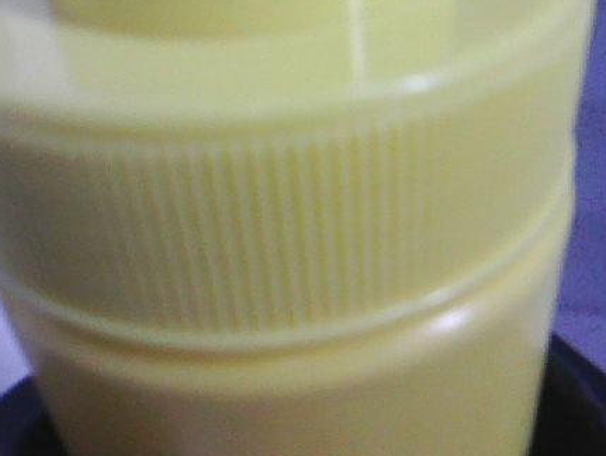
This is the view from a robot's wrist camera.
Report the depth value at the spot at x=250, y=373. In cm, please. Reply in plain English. Its depth is about 6.1cm.
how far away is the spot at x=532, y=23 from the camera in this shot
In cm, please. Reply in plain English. About 7.7cm.
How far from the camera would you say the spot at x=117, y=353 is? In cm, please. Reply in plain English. The spot at x=117, y=353 sits about 6.4cm away.
